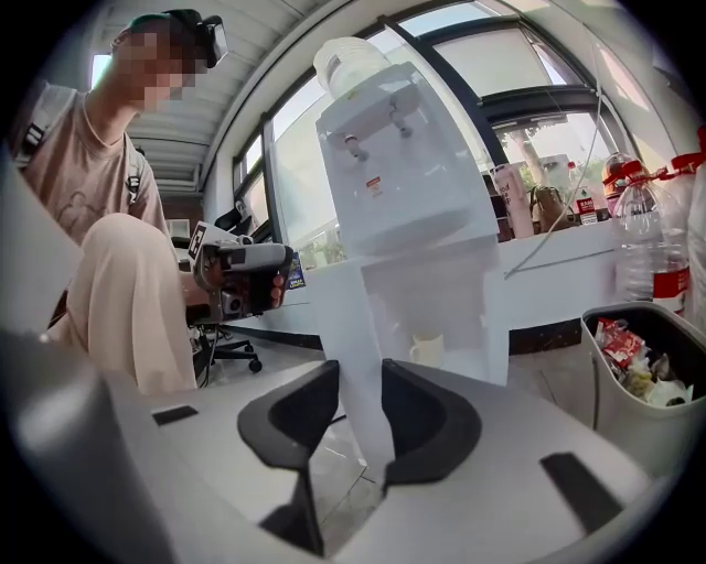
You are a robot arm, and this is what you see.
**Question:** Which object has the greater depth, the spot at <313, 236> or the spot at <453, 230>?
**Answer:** The spot at <313, 236> is more distant.

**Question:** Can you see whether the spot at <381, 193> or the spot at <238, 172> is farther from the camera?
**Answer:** The spot at <238, 172> lies farther out.

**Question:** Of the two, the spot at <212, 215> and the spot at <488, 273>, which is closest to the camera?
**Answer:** Closer: the spot at <488, 273>

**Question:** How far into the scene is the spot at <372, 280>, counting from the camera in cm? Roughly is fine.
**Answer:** 37 centimeters.

